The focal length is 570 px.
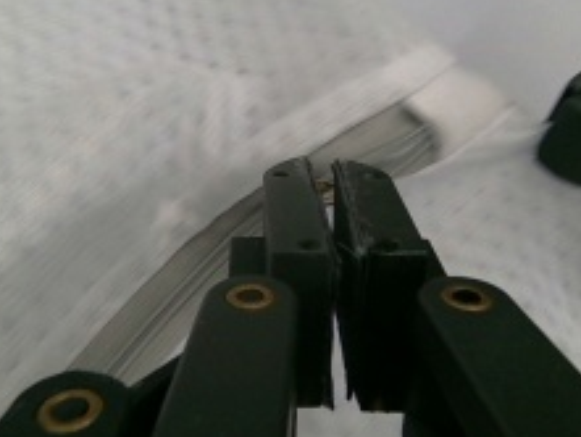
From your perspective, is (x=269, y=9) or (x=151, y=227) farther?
(x=269, y=9)

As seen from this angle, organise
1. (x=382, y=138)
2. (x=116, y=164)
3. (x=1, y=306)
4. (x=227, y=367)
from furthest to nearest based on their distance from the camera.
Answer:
1. (x=382, y=138)
2. (x=116, y=164)
3. (x=1, y=306)
4. (x=227, y=367)

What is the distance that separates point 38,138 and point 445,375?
0.087 metres

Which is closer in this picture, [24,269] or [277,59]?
[24,269]

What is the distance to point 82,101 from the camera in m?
0.121

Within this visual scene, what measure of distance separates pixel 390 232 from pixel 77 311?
60 mm

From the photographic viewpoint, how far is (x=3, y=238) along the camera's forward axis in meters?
0.100

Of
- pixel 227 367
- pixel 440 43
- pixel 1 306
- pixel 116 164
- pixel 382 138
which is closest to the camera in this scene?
pixel 227 367

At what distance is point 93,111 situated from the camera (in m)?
0.121

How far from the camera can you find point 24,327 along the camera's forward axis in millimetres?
100

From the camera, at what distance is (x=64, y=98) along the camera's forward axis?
0.118 metres

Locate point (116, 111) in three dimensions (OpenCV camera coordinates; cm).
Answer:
(-3.9, -2.4, 12.6)

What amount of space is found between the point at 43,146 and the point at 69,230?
0.017m

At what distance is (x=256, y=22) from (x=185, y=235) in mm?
77

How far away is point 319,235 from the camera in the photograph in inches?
3.35

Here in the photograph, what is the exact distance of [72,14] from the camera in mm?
133

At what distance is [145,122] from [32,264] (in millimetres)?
43

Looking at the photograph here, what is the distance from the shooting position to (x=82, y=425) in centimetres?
5.7

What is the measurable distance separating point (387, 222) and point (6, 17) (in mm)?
96

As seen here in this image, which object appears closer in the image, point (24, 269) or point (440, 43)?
point (24, 269)

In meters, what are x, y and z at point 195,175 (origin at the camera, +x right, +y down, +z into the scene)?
(-0.022, -0.010, 0.132)

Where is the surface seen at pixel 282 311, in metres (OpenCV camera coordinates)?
(-0.001, 0.012, 0.071)

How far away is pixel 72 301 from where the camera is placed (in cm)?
10.5
